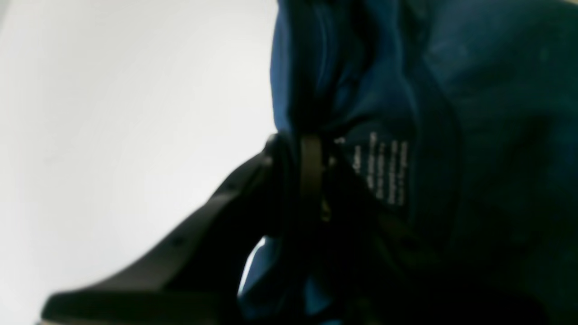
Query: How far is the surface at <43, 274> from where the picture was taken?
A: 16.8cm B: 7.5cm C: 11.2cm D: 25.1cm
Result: A: 16.8cm
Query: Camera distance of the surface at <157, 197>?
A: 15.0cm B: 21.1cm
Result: A: 15.0cm
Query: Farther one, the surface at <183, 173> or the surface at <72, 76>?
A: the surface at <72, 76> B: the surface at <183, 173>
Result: A: the surface at <72, 76>
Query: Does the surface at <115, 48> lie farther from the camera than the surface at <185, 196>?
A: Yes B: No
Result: A: Yes
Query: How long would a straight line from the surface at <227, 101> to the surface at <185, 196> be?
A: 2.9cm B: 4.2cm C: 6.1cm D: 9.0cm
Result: C: 6.1cm
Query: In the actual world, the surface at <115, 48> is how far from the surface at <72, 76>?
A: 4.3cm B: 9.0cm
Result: A: 4.3cm
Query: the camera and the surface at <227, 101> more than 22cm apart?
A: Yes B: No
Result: B: No
